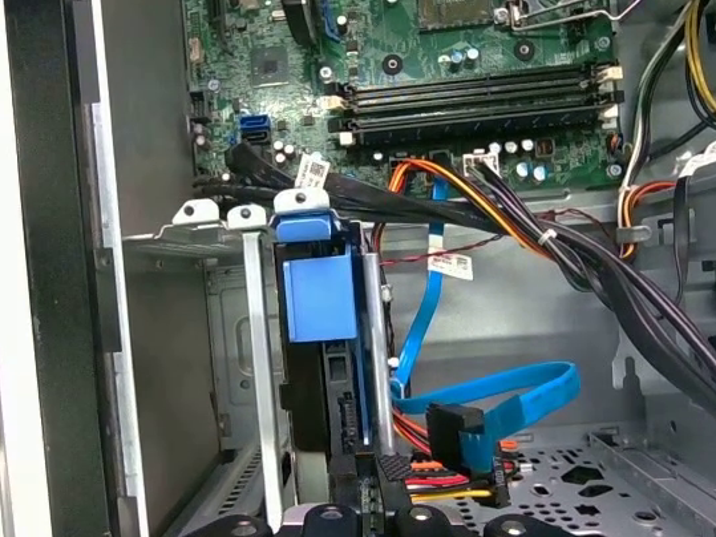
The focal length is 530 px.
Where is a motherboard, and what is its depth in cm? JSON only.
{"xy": [364, 61], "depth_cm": 30.6}
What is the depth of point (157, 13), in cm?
26.7
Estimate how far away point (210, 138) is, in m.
0.309
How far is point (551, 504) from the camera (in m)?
0.240
